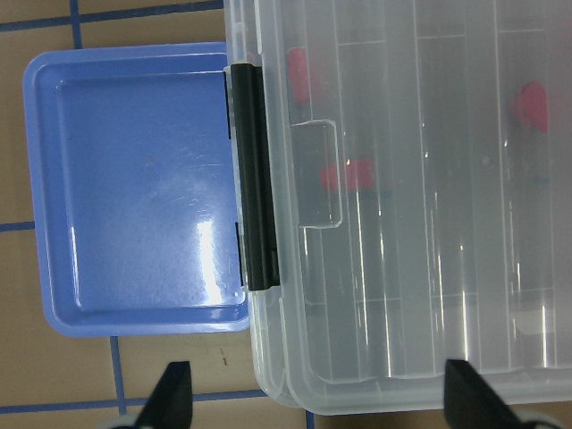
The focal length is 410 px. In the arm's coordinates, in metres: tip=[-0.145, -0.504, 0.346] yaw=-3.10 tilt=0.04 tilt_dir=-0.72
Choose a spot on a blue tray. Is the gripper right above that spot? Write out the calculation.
Blue tray: at (130, 143)
Where the gripper would land: (306, 240)
Offset right in the image ~ -0.213 m
Offset up in the image ~ 0.120 m
Image right, in the arm's axes = (cos(yaw), sin(yaw)) = (cos(-3.10), sin(-3.10)) = (-0.999, -0.042)
Image up, in the arm's axes = (-sin(yaw), cos(yaw)) = (0.042, -0.999)
Move = offset right * image right + offset up * image up = -0.213 * (-0.999, -0.042) + 0.120 * (0.042, -0.999) = (0.218, -0.111) m
Target = tip + move = (-0.145, -0.504) + (0.218, -0.111) = (0.073, -0.615) m
Length of the move = sqrt(0.218**2 + (-0.111)**2) = 0.245 m
Lined up (within 0.02 m)? 0.245 >= 0.02, so no
